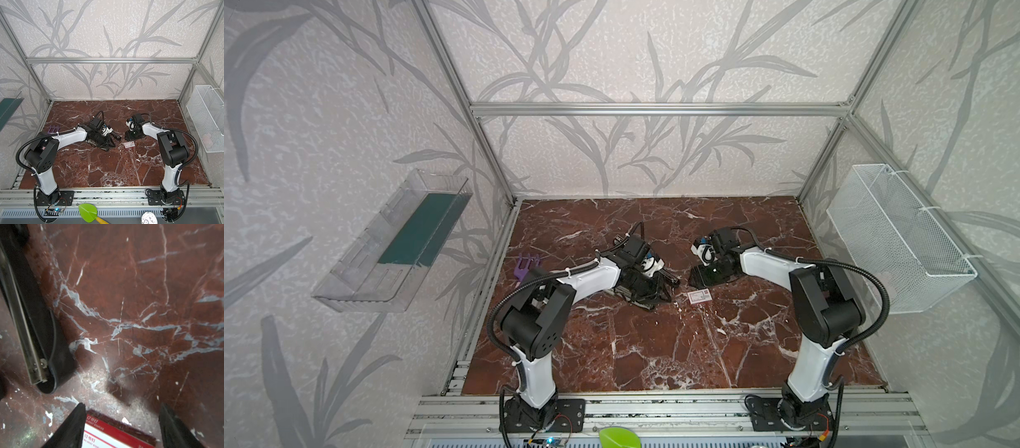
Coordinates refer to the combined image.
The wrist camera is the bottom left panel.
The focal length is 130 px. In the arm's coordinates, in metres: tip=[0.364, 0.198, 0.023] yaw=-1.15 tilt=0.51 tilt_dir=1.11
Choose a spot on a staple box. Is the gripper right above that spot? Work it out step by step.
Staple box: at (115, 433)
Going straight down, the gripper lands at: (125, 398)
Offset right in the picture ≈ -0.008 m
Offset up in the picture ≈ -0.028 m
Picture right, in the arm's axes = (cos(yaw), sin(yaw)) = (cos(-1.15), sin(-1.15)) = (0.408, -0.913)
Picture up, in the arm's axes = (-sin(yaw), cos(yaw)) = (0.913, 0.408)
Move = offset right × picture right + offset up × picture up = -0.008 × (0.408, -0.913) + (-0.028) × (0.913, 0.408) = (-0.029, -0.004) m
Goal = tip + move = (0.364, 0.198) + (-0.029, -0.004) = (0.335, 0.194) m
Length of the move = √((-0.029)² + (-0.004)²) = 0.029 m
Lined up (within 0.02 m)? 0.029 ≥ 0.02, so no
